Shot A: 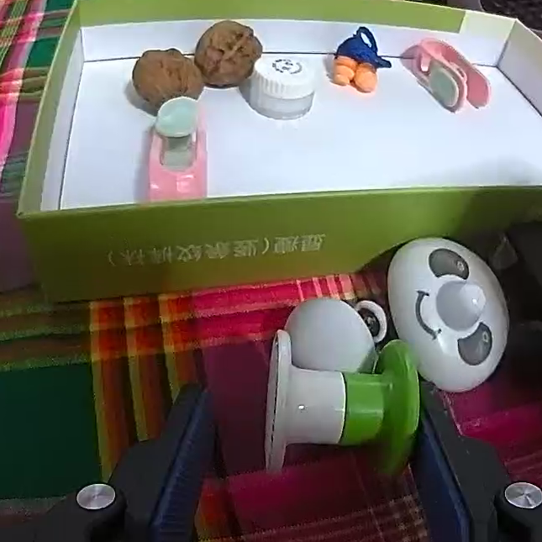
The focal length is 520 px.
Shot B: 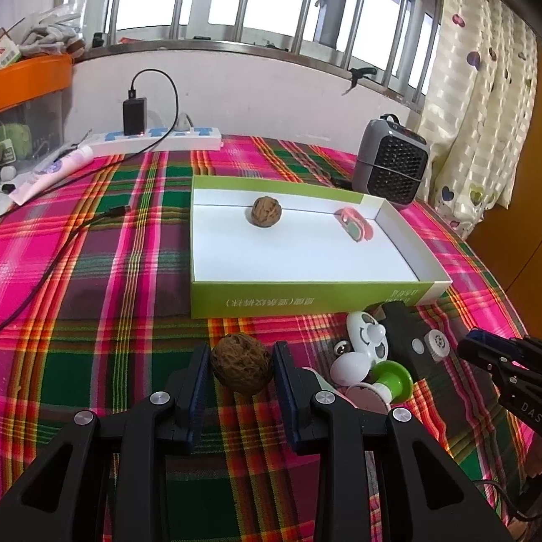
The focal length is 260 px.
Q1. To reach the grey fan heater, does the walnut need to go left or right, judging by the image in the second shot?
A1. right

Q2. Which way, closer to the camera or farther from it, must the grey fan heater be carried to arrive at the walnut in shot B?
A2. closer

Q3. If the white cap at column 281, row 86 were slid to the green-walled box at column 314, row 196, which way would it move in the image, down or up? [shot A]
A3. down

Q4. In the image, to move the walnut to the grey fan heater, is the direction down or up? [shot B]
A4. up

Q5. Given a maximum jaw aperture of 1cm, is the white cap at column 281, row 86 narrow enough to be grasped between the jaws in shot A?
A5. Nope

